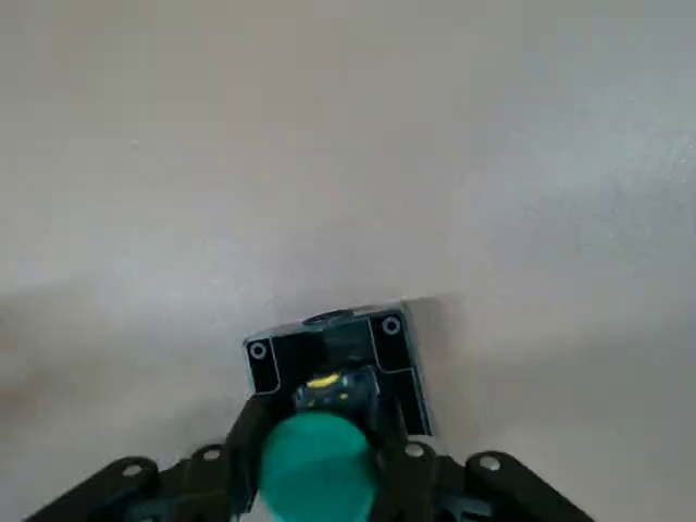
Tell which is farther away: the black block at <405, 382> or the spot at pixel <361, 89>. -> The more distant is the spot at pixel <361, 89>.
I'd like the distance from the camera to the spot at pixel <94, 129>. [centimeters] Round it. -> About 23 centimeters.
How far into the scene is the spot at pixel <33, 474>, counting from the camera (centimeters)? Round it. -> The spot at pixel <33, 474> sits about 24 centimeters away.
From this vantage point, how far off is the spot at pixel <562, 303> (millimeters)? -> Close to 186 millimeters.
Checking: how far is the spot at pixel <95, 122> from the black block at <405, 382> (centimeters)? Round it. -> Somewhere around 22 centimeters.
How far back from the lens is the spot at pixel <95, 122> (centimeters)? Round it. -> Around 23 centimeters.
